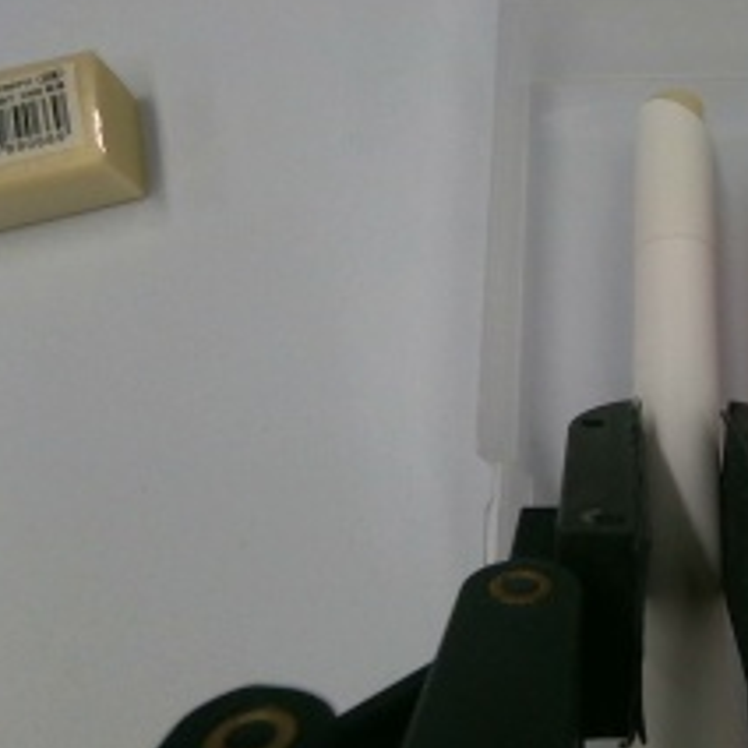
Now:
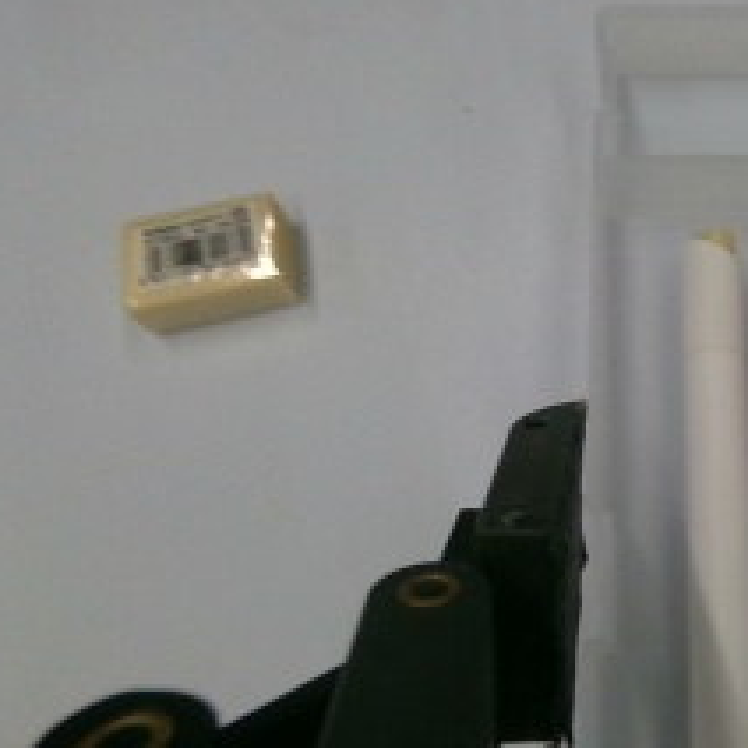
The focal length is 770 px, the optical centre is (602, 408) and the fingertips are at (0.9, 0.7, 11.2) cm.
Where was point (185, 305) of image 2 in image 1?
out of view
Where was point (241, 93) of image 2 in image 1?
out of view
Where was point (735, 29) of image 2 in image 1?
out of view
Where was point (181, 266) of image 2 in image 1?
out of view
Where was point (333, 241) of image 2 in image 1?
[185, 116]
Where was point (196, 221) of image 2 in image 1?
out of view
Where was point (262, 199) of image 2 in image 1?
[83, 60]
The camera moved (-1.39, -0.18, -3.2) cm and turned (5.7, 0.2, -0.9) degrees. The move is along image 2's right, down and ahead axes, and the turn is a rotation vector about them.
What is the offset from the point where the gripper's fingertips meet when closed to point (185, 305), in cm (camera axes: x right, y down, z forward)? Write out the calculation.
In image 1: out of view, so can't triangulate
Estimated depth ≈ 16.1 cm
Right of the camera = (x - centre x) * depth / focal length = (185 - 602) * 16.1 / 770 = -8.7 cm
Down from the camera = (y - centre y) * depth / focal length = (305 - 408) * 16.1 / 770 = -2.2 cm
From the fingertips = (right, down, depth) - fingertips = (-8.7, -2.2, 16.1) - (0.9, 0.7, 11.2) = (-9.6, -2.9, 4.9) cm
Between the fingers? no
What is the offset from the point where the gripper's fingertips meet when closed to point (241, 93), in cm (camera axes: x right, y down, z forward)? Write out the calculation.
In image 1: out of view, so can't triangulate
Estimated depth ≈ 19.2 cm
Right of the camera = (x - centre x) * depth / focal length = (241 - 602) * 19.2 / 770 = -9.0 cm
Down from the camera = (y - centre y) * depth / focal length = (93 - 408) * 19.2 / 770 = -7.9 cm
From the fingertips = (right, down, depth) - fingertips = (-9.0, -7.9, 19.2) - (0.9, 0.7, 11.2) = (-9.9, -8.6, 8.0) cm
Between the fingers? no
